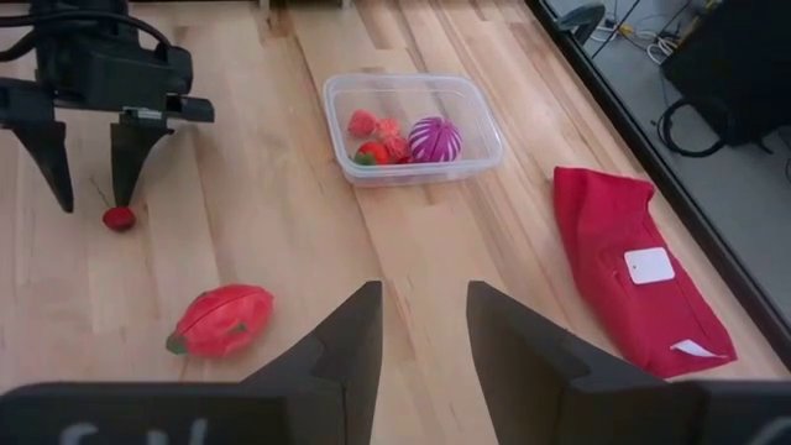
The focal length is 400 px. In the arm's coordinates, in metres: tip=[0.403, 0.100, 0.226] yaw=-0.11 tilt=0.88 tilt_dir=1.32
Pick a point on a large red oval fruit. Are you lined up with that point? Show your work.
Large red oval fruit: at (224, 320)
Spot straight below the gripper: (352, 395)
Error right in the image: about -0.097 m
Error up in the image: about 0.040 m
Image right, in the arm's axes = (cos(yaw), sin(yaw)) = (cos(-0.11), sin(-0.11)) = (0.994, -0.110)
Image up, in the arm's axes = (-sin(yaw), cos(yaw)) = (0.110, 0.994)
Move = error right * image right + error up * image up = -0.097 * (0.994, -0.110) + 0.040 * (0.110, 0.994) = (-0.092, 0.050) m
New position = tip + move = (0.403, 0.100) + (-0.092, 0.050) = (0.311, 0.150) m
Distance to move = sqrt((-0.092)^2 + 0.050^2) = 0.105 m
Lined up (within 0.02 m)? 0.105 >= 0.02, so no
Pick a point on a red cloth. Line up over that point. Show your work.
Red cloth: at (655, 314)
Spot straight below the gripper: (352, 395)
Error right in the image: about 0.303 m
Error up in the image: about 0.083 m
Image right, in the arm's axes = (cos(yaw), sin(yaw)) = (cos(-0.11), sin(-0.11)) = (0.994, -0.110)
Image up, in the arm's axes = (-sin(yaw), cos(yaw)) = (0.110, 0.994)
Move = error right * image right + error up * image up = 0.303 * (0.994, -0.110) + 0.083 * (0.110, 0.994) = (0.310, 0.049) m
New position = tip + move = (0.403, 0.100) + (0.310, 0.049) = (0.713, 0.149) m
Distance to move = sqrt(0.310^2 + 0.049^2) = 0.314 m
Lined up to begin with (within 0.02 m)? 0.314 >= 0.02, so no
